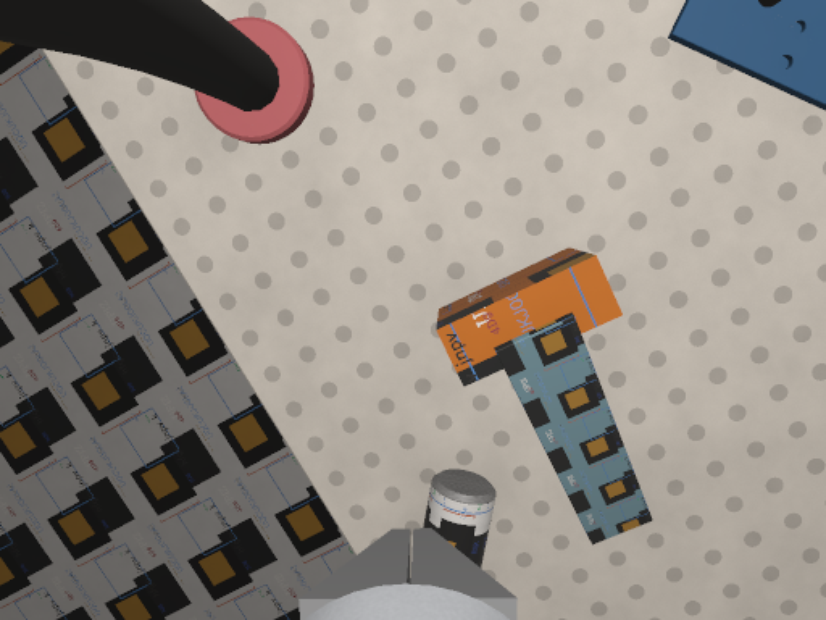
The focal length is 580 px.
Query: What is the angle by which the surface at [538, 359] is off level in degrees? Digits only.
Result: 25
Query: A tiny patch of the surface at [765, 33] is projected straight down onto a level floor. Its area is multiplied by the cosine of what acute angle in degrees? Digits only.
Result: 0
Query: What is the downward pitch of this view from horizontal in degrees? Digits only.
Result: 80
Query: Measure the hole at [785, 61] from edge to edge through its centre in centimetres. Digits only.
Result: 1
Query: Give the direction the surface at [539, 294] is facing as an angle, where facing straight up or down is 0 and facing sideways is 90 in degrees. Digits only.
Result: 1
